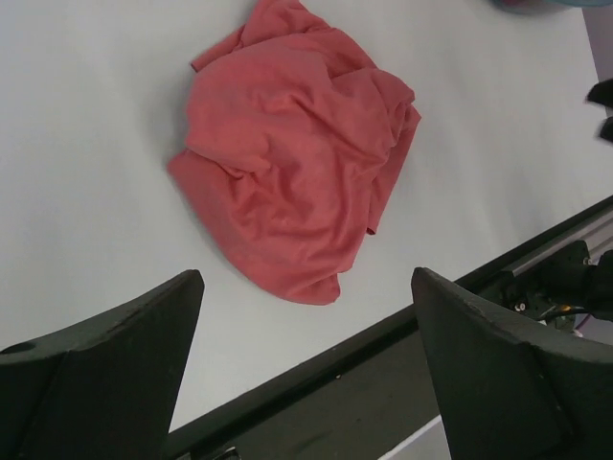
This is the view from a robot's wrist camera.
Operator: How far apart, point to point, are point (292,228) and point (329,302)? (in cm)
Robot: ~9.7 centimetres
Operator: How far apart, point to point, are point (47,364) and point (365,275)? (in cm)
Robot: ~41.1 centimetres
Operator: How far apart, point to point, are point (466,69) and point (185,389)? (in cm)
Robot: ~54.6 centimetres
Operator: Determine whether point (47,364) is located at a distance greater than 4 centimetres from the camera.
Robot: Yes
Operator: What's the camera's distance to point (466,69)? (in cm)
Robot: ~52.9 centimetres
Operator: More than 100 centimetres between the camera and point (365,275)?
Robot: No
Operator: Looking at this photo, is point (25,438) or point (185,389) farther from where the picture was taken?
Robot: Point (185,389)
